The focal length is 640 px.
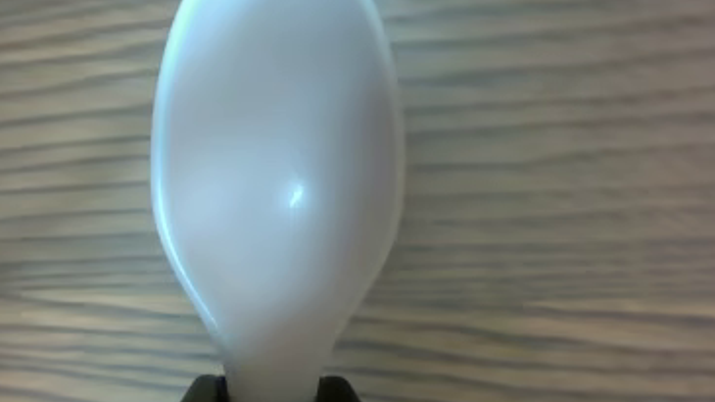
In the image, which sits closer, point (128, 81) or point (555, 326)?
point (128, 81)

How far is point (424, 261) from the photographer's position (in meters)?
0.22

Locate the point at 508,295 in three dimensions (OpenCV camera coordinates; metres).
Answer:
(0.050, 0.031, 0.224)

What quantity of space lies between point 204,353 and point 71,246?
0.198ft

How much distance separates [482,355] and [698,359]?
0.07 metres

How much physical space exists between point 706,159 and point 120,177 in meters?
0.19

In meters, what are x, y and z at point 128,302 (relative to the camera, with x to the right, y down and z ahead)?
(-0.081, 0.036, 0.215)

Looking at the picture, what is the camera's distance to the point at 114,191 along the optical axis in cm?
21.0

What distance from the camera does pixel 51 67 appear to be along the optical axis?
0.20 meters

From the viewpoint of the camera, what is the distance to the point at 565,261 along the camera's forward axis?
224mm

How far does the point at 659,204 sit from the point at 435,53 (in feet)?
0.29

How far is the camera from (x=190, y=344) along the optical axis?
0.22 m

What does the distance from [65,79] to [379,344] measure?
14.1cm

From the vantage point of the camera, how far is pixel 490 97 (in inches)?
8.47

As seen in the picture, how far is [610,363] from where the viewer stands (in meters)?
0.23

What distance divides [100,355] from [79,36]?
112mm

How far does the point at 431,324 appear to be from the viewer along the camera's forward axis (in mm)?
224

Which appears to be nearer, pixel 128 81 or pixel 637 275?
pixel 128 81

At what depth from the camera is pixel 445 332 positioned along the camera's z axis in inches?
8.83

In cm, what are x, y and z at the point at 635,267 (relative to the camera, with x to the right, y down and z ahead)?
(9.1, 2.2, 22.6)
